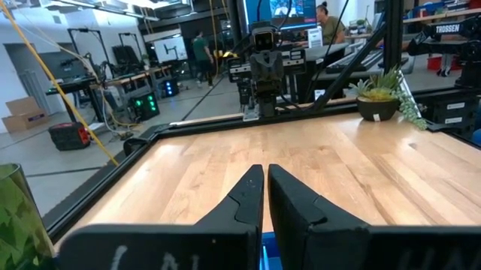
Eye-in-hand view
- how far is the hand from the olive-green cup @ (27,253) at the finger tips
Measure in mm.
- The olive-green cup @ (27,253) is 283mm away.
